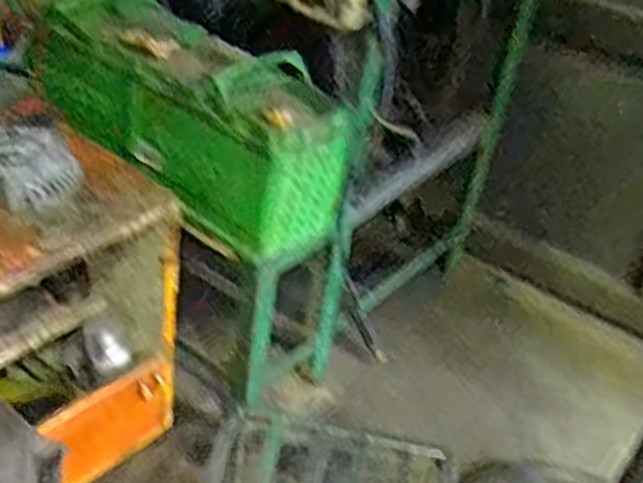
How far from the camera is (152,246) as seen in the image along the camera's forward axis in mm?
1212

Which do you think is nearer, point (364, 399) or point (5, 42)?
point (5, 42)

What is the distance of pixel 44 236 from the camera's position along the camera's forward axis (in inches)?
41.36

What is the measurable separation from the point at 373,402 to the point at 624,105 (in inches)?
33.53

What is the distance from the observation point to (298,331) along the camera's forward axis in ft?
4.702

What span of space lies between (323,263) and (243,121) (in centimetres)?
34.8

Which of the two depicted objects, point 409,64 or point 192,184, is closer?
point 192,184

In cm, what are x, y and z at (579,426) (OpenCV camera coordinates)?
(43.5, 31.6, 142.5)

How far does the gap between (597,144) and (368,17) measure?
893 millimetres

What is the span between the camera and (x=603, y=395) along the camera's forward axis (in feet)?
4.726

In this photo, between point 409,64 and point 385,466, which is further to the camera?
point 409,64

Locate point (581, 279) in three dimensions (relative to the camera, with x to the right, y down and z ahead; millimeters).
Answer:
(543, 83, 1794)

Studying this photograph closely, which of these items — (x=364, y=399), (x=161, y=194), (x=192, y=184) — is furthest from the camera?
(x=364, y=399)

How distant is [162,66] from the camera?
123.0 centimetres

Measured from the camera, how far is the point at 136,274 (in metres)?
1.248

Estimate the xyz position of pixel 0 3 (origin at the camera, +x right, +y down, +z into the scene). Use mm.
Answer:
(-498, -369, 1255)

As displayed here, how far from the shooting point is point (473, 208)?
1894 millimetres

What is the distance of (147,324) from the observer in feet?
4.118

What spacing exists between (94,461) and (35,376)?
204mm

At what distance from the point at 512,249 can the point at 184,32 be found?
37.99 inches

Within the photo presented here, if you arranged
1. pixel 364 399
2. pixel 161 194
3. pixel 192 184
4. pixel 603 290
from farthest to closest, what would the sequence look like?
pixel 603 290 → pixel 364 399 → pixel 192 184 → pixel 161 194

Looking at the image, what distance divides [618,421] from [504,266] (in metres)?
0.565

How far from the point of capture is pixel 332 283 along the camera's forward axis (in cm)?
141.5
